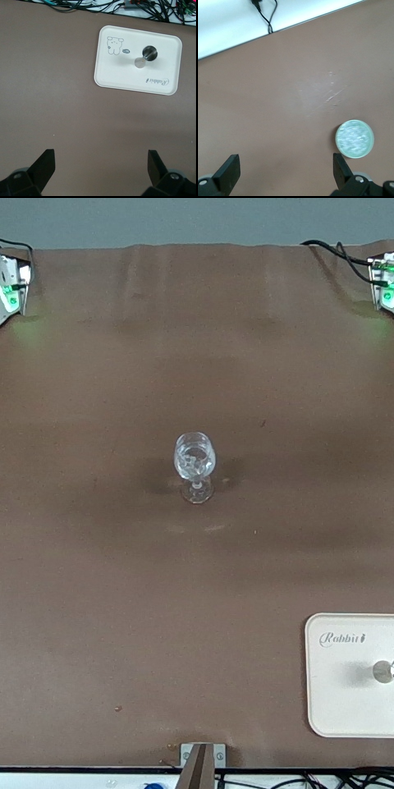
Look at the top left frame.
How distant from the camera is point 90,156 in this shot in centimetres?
57.2

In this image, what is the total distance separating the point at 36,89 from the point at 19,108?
0.086 metres

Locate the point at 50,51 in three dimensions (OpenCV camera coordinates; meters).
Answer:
(-0.167, -0.164, 0.575)

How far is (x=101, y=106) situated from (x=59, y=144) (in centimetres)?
20.0

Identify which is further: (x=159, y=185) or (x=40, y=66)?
(x=40, y=66)

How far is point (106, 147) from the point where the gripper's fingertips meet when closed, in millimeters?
424

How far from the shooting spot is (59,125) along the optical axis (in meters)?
0.573

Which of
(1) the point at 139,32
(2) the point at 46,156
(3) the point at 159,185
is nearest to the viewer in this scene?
(3) the point at 159,185

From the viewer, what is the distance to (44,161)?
0.134 metres

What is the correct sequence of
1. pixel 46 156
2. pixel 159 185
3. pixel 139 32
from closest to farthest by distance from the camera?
pixel 159 185, pixel 46 156, pixel 139 32

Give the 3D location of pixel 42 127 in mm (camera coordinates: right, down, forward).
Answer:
(-194, 105, 573)

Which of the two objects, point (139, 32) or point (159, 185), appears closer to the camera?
point (159, 185)

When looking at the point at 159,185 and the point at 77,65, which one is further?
the point at 77,65

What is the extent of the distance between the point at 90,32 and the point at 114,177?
1.752 ft

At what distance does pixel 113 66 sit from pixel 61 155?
14.54 inches

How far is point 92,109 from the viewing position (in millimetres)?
573

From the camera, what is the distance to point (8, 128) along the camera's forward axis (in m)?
0.573

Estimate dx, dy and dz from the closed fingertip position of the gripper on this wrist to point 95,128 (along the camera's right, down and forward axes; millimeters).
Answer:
(-11, 44, 408)

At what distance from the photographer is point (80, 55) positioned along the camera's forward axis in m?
0.574

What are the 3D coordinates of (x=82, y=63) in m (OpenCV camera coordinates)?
(-0.055, -0.123, 0.574)

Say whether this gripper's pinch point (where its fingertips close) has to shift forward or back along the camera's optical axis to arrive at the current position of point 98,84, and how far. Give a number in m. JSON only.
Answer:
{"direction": "forward", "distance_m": 0.406}

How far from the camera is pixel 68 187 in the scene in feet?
1.874

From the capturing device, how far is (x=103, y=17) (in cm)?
57.5

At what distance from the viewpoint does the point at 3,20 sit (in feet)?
1.889

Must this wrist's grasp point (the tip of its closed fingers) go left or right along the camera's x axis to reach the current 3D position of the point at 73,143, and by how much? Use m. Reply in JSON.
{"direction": "left", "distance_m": 0.091}

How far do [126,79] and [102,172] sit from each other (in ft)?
1.149

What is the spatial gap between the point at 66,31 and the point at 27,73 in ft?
0.660
